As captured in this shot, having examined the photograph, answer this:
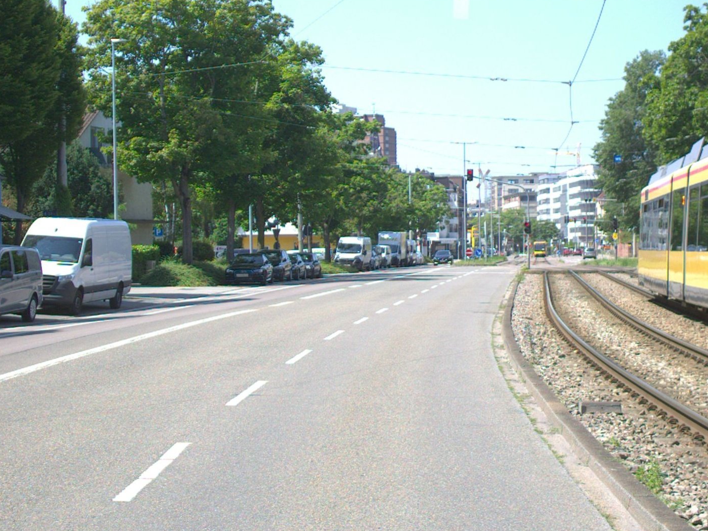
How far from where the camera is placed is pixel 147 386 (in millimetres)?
18423

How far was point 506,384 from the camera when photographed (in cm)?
1901

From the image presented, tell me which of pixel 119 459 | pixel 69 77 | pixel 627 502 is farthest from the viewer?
pixel 69 77

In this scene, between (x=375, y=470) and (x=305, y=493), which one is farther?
(x=375, y=470)

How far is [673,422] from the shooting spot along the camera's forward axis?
15149 mm

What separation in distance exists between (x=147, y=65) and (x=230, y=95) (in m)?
4.23

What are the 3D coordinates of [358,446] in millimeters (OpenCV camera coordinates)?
(33, 1346, 12949)

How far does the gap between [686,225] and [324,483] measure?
88.9 ft

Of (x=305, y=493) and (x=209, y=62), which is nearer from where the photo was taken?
(x=305, y=493)

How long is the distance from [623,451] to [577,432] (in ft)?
3.35

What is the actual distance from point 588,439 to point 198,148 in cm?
6334

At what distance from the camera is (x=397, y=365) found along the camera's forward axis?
21.6 metres

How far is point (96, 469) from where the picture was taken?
1161cm

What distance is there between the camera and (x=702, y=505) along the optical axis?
10.1m

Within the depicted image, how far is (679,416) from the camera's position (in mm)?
15275

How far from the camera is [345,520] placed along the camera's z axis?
9.51 meters

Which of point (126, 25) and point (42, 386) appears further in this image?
point (126, 25)

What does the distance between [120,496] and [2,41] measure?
40.9 m

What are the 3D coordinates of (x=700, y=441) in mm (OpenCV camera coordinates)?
(2687, 1358, 13402)

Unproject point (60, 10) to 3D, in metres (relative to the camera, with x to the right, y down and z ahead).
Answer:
(-9.07, -7.80, 53.25)

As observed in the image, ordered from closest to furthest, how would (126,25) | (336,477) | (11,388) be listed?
1. (336,477)
2. (11,388)
3. (126,25)

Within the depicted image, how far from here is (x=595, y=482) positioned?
37.0 ft

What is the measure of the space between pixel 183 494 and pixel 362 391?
7.55 meters
